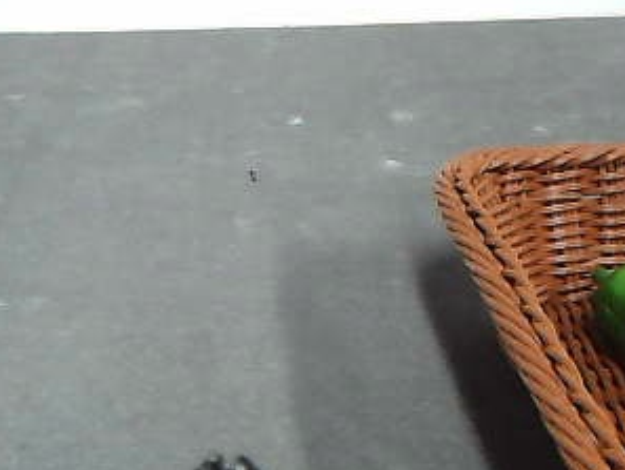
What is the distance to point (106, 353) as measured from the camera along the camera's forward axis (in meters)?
0.369

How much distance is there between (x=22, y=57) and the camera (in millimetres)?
703

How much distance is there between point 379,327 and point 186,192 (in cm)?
15.5

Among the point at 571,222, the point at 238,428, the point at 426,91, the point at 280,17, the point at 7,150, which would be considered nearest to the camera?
the point at 238,428

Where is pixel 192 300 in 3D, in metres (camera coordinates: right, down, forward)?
(-0.051, 0.028, 0.406)

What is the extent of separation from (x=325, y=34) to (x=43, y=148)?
0.921 feet

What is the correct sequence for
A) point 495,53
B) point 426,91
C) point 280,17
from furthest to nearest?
1. point 280,17
2. point 495,53
3. point 426,91

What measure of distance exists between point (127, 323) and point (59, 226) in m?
0.097

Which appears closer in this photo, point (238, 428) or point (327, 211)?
point (238, 428)

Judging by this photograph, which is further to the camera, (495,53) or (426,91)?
(495,53)

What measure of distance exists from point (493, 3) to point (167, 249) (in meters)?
0.431

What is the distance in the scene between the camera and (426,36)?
0.745 m

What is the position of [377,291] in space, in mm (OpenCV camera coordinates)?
(28, 25, 416)

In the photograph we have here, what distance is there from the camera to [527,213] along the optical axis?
39.0cm

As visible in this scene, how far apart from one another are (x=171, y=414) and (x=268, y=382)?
1.57 inches

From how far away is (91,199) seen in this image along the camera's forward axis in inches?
19.27

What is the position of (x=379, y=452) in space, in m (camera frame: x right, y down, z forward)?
(0.023, 0.074, 0.324)

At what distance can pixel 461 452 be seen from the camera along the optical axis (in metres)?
0.325

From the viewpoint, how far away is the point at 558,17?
0.790m

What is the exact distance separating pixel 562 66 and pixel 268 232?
0.313 meters

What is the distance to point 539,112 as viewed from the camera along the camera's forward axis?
1.984 feet

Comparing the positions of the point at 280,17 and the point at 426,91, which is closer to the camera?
the point at 426,91

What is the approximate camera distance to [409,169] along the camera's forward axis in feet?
1.736
